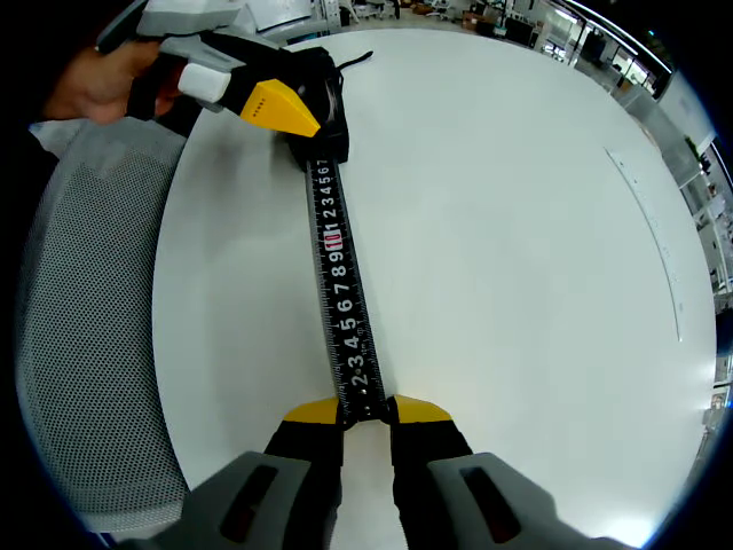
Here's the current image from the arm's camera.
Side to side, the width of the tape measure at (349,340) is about 2.3 centimeters.
